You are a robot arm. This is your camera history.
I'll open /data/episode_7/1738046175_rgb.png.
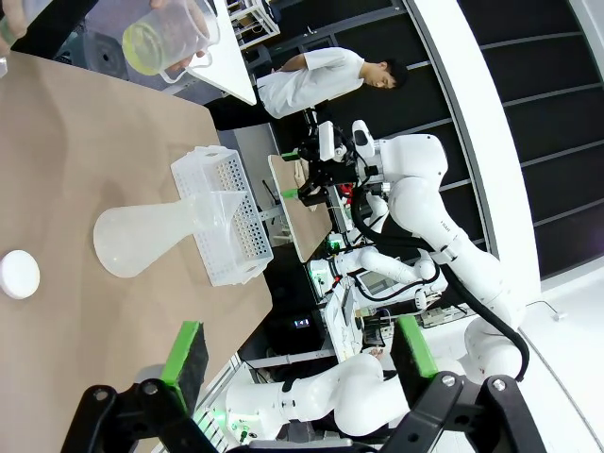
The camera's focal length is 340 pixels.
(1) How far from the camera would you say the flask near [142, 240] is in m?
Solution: 0.40
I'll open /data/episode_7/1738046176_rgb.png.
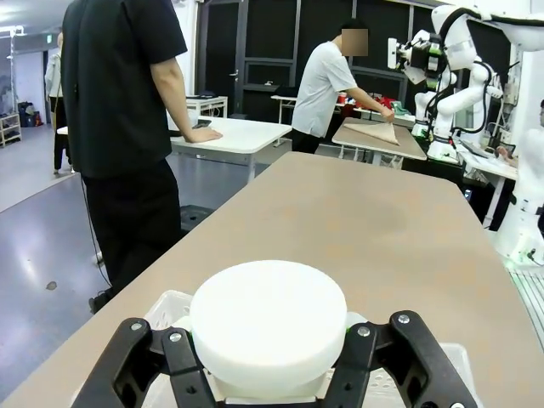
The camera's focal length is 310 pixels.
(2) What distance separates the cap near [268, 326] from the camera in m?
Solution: 0.09
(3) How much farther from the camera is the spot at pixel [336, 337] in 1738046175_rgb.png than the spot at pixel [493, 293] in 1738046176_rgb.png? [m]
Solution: 1.50
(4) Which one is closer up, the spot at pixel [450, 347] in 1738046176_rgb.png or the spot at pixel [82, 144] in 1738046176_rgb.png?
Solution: spot at pixel [450, 347] in 1738046176_rgb.png
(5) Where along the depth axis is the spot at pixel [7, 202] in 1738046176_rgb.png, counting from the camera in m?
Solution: 2.41
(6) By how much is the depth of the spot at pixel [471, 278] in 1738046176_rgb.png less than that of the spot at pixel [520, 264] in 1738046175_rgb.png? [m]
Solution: 3.76
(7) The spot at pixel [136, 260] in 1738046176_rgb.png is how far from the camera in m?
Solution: 1.13
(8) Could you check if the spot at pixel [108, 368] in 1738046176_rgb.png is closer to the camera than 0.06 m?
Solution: No
